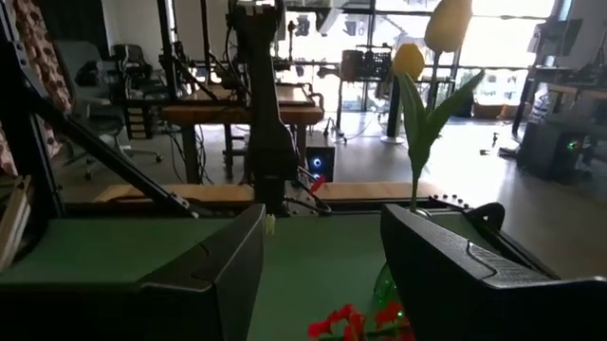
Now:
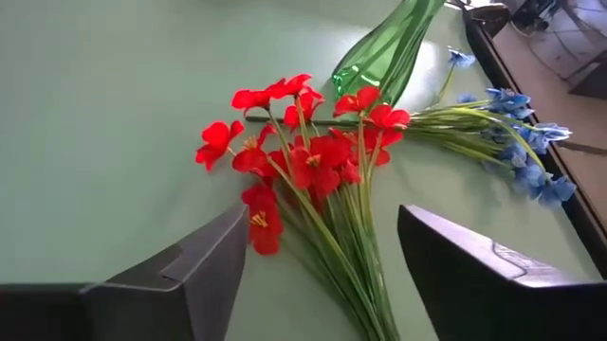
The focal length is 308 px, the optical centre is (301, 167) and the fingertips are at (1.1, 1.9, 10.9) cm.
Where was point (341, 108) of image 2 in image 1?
[381, 320]
